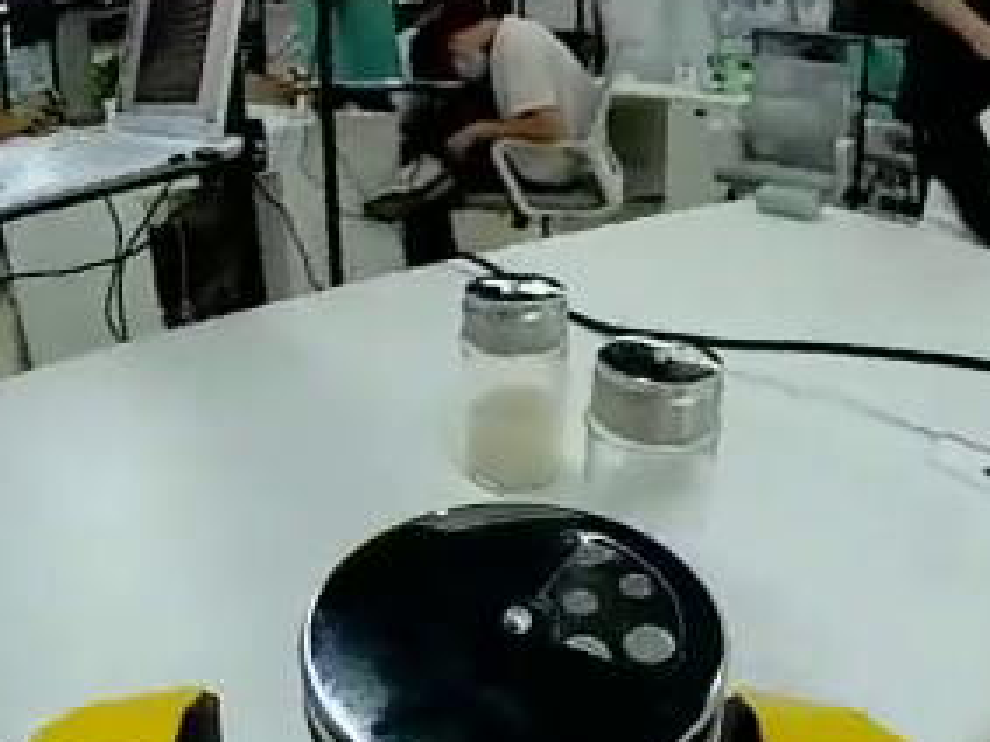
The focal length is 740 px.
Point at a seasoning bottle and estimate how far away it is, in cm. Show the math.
Location: (512, 316)
Endpoints: (464, 383), (565, 386)
Apparent span = √((565 − 464)² + (386 − 383)²) = 101 px
Actual span ≈ 4.3 cm
Depth = focal length × actual span / apparent span = 740 × 4.3 / 101 = 31.5 cm
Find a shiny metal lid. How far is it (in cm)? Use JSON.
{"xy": [512, 659], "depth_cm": 7.6}
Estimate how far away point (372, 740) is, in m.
0.066
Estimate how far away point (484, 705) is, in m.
0.070
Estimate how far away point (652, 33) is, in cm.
541.4
